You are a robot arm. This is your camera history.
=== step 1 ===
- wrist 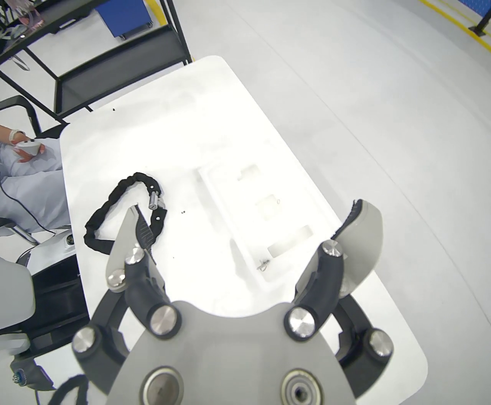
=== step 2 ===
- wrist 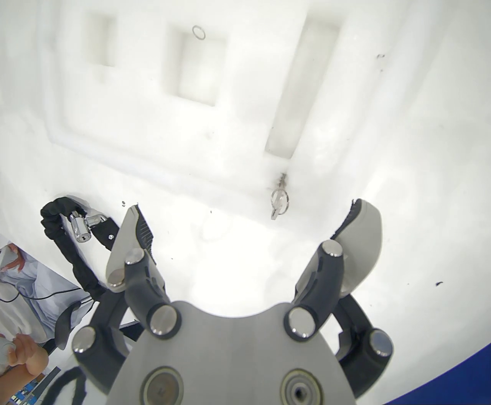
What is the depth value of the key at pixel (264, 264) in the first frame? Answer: It's 0.358 m away.
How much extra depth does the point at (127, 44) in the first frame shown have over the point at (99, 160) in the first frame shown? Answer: Estimated 0.461 m.
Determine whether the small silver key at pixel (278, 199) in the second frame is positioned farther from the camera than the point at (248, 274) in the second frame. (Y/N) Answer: N
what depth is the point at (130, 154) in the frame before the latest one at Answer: The depth is 0.509 m.
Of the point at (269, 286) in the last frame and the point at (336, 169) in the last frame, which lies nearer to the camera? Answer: The point at (336, 169) in the last frame is nearer the lens.
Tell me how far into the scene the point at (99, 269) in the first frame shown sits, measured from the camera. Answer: About 0.417 m from the camera.
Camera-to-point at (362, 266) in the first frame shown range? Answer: The point at (362, 266) in the first frame shown sits about 0.078 m away.
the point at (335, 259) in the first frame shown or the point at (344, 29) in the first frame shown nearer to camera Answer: The point at (335, 259) in the first frame shown is closer.
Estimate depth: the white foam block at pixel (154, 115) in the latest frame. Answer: 0.160 m from the camera.
